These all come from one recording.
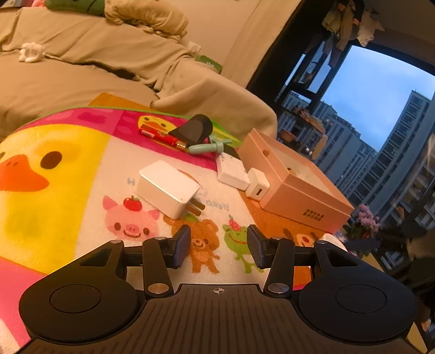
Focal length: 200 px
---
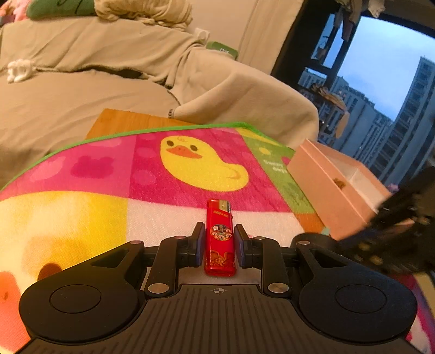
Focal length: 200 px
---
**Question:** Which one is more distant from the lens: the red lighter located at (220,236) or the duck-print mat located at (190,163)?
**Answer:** The duck-print mat.

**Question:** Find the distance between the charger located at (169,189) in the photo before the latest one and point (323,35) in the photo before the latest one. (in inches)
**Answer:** 101.7 inches.

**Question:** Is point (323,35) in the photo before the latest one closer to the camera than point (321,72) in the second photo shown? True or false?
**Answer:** True.

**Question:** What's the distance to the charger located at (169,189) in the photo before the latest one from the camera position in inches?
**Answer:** 7.2 inches.

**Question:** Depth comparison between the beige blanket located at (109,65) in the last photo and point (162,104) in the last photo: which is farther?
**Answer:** The beige blanket located at (109,65) in the last photo.

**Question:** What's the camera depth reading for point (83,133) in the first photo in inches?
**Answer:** 8.2 inches.

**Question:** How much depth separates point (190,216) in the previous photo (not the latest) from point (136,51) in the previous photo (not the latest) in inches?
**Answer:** 23.6 inches.

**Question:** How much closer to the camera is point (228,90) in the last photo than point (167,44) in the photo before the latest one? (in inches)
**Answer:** 19.2 inches.

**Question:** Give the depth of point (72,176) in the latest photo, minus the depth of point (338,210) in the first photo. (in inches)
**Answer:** -6.5 inches.

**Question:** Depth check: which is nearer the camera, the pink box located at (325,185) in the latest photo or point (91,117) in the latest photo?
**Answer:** The pink box located at (325,185) in the latest photo.

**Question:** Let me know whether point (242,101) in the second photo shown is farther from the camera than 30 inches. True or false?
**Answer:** False.

